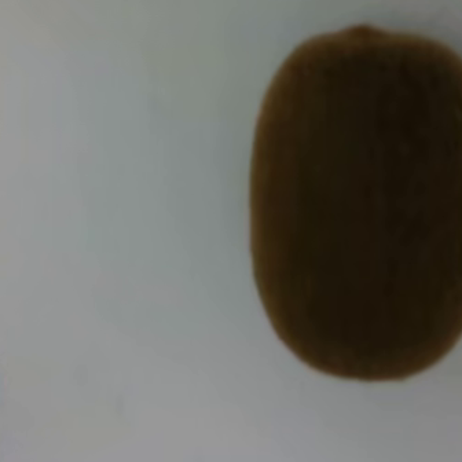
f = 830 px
Tell me how to nudge the arm so it's aiming right at the kiwi at 373,169. Tell me briefly. Answer: Move 0.7 inches to the right and 0.2 inches up to align with the kiwi at 373,169.
From the tips of the fingers, how far forward along the approach axis is the kiwi at 373,169? Tell me briefly. Answer: 2.3 inches.
